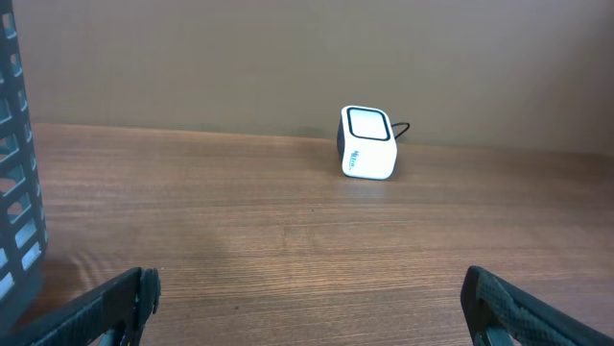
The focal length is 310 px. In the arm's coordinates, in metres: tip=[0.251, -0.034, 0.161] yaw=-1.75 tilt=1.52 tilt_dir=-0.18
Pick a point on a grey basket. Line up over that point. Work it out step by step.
Grey basket: at (22, 212)
Going straight down, the gripper lands: below the image
Gap right in the image ≈ -0.191 m
Gap up in the image ≈ 0.108 m
Image right, in the arm's axes = (cos(yaw), sin(yaw)) = (cos(-1.75), sin(-1.75)) = (-0.178, -0.984)
Image up, in the arm's axes = (-sin(yaw), cos(yaw)) = (0.984, -0.178)
Move = gap right · image right + gap up · image up = -0.191 · (-0.178, -0.984) + 0.108 · (0.984, -0.178) = (0.140, 0.169) m
Target = tip + move = (0.251, -0.034) + (0.140, 0.169) = (0.391, 0.135) m
Length of the move = √(0.140² + 0.169²) = 0.219 m
Lined up to begin with (within 0.02 m)? 0.219 ≥ 0.02, so no
